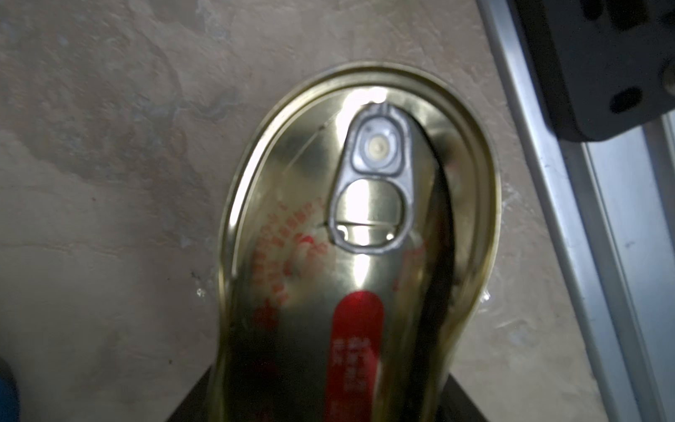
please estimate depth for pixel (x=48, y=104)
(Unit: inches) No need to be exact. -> Approximately 4 in.
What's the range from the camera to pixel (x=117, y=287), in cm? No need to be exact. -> I'd say 11 cm.
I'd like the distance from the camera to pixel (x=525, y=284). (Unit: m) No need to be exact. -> Maybe 0.12 m.
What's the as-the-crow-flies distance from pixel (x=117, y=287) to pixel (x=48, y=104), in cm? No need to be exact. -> Approximately 7 cm.
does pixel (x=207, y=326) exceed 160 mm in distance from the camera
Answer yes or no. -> no
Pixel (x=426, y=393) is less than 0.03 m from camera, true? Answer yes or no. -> no
